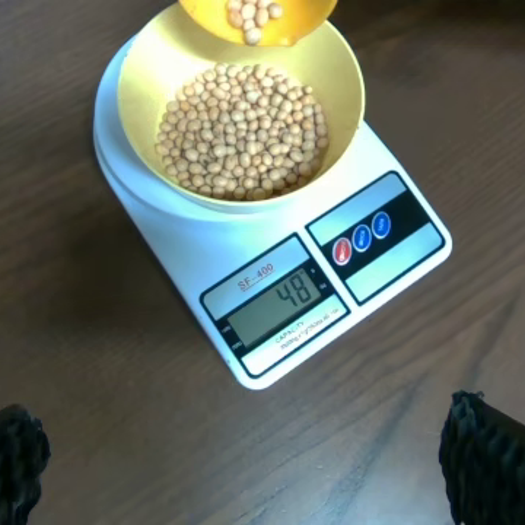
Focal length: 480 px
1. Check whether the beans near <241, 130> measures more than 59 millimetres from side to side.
Yes.
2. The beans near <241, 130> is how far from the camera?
Approx. 10.2 inches.
